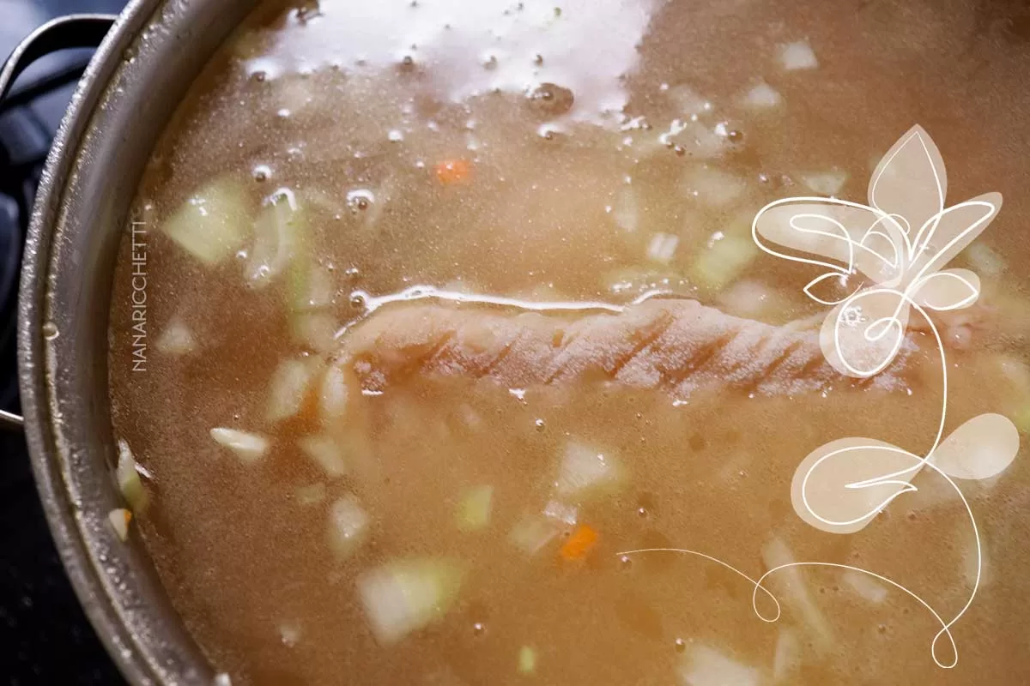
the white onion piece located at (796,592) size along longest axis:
2.7 cm
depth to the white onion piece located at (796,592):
27.1 cm
